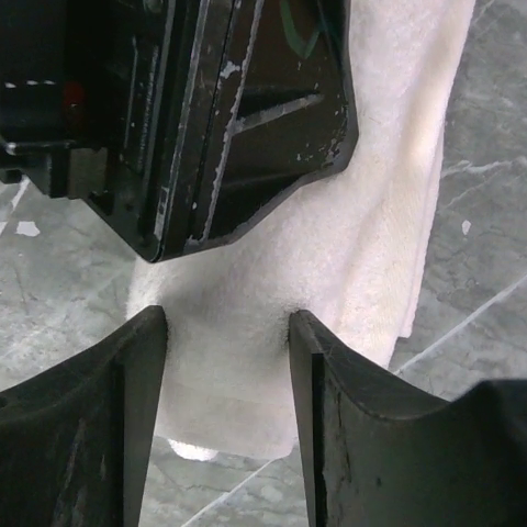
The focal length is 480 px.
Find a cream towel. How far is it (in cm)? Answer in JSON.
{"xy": [328, 258], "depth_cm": 15.6}
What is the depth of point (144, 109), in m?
0.07
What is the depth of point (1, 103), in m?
0.07
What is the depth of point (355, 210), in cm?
15.7
